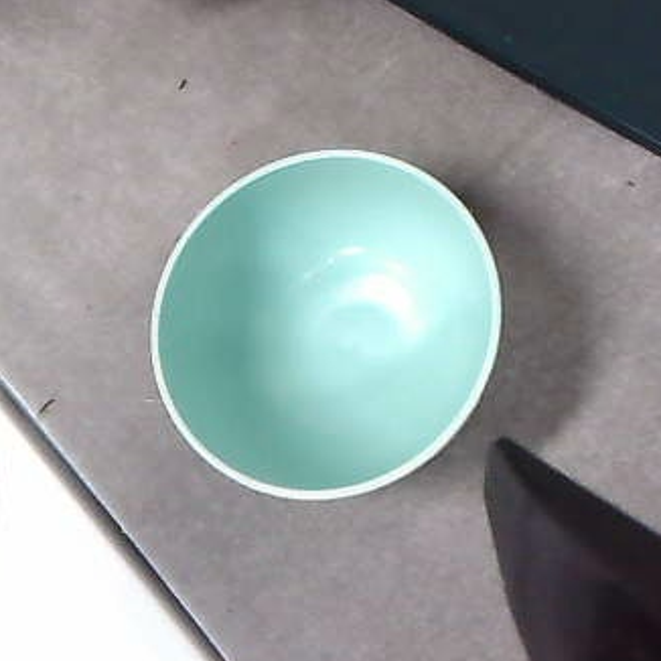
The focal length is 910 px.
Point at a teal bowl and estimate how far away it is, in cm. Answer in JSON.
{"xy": [329, 311], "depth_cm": 36.0}
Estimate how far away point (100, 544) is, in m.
0.364
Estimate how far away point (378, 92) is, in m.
0.390
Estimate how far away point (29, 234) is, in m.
0.431
